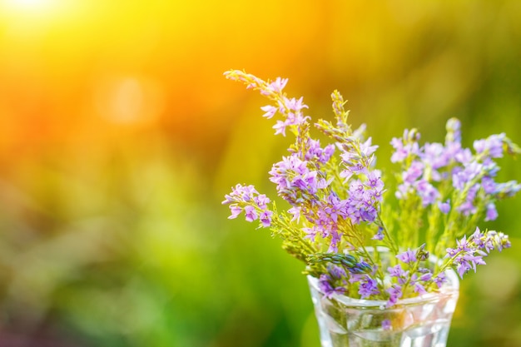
From the look of it, the glass vase at (396, 318) is 0.413 meters from the camera.
The glass vase at (396, 318) and the point at (481, 170) are 0.087 meters apart.
The point at (368, 190) lies at roughly 0.390 meters from the camera.
